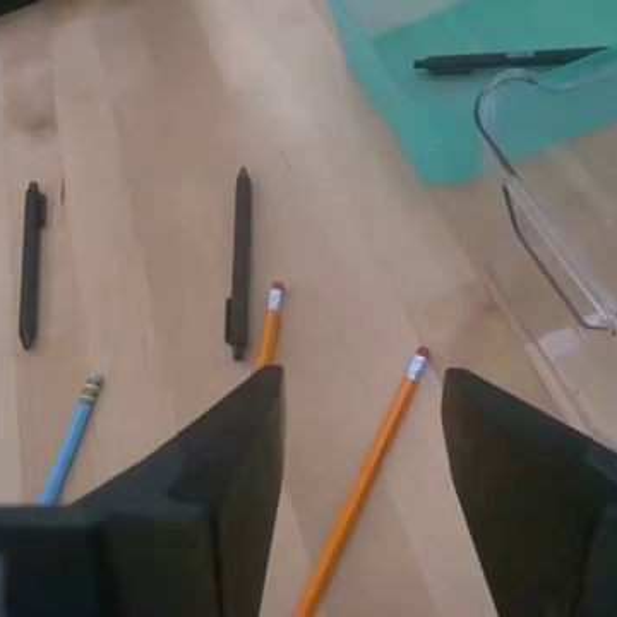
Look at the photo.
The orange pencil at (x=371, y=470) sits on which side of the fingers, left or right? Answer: right
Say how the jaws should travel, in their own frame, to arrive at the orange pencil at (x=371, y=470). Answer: right 0.016 m, then down 0.113 m, then forward 0.130 m
